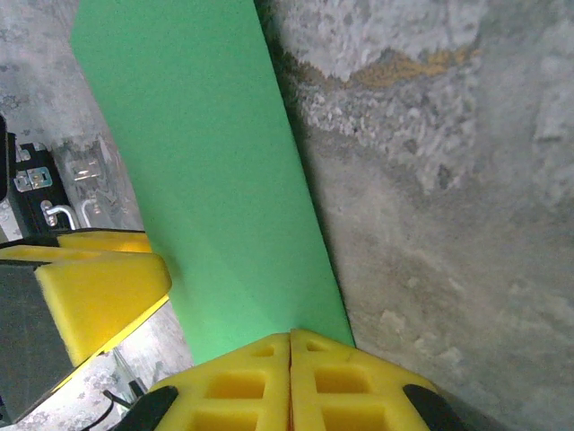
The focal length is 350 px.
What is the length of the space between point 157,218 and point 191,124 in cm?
5.4

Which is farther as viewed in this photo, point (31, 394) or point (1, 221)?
point (1, 221)

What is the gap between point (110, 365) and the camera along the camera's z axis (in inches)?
28.99

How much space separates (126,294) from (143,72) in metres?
0.074

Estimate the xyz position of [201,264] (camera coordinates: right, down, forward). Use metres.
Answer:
(-0.030, 0.017, 0.120)

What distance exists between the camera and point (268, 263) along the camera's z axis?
90 mm

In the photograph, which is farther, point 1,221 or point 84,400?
point 84,400

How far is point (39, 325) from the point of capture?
4.40 inches

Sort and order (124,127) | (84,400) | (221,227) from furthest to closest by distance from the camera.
(84,400)
(124,127)
(221,227)

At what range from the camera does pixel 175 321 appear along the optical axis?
0.211 meters

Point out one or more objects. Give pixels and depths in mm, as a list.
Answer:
- paper (207, 180): 97 mm

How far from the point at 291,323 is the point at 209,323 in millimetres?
53

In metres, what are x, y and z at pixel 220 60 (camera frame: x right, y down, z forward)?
(-0.015, -0.034, 0.077)

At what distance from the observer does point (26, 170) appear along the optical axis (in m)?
0.480

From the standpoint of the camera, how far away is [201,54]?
81mm

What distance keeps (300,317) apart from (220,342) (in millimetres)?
59

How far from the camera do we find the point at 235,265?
0.336 feet

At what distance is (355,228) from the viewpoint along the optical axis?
0.068 m
